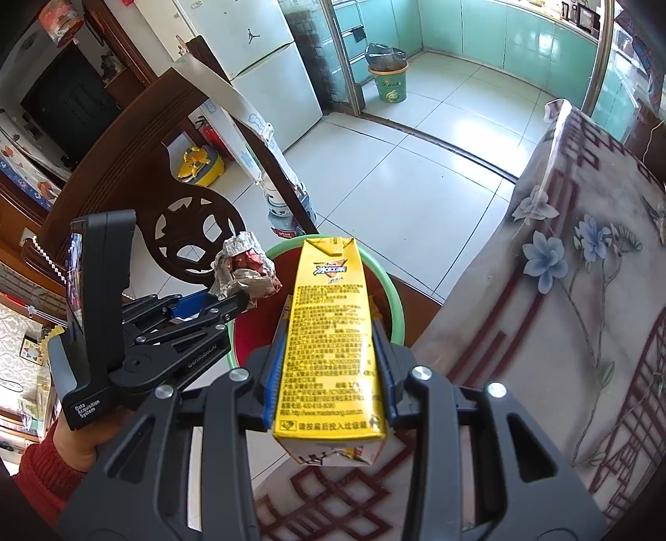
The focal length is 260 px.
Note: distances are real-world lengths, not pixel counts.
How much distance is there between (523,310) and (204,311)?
0.867 feet

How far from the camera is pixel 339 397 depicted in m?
0.079

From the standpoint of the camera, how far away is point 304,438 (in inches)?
2.68

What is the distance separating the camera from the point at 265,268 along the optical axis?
228 mm

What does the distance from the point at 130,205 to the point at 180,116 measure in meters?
0.149

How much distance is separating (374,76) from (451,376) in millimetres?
1762

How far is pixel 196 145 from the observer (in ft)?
5.029

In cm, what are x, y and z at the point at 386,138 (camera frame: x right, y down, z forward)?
(31.4, -70.3, 132.8)

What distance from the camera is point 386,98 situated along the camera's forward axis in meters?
1.451

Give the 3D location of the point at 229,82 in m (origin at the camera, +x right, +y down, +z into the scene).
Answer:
(-0.147, -0.256, 0.279)

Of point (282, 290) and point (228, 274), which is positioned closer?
point (228, 274)

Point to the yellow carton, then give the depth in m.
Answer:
(329, 346), 0.097 m

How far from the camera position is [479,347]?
178 mm

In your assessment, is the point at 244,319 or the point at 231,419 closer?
the point at 231,419

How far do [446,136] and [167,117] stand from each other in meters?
1.404

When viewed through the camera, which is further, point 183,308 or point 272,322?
point 272,322

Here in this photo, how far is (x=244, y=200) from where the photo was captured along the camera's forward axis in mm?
1416

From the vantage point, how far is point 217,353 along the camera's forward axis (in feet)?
0.466
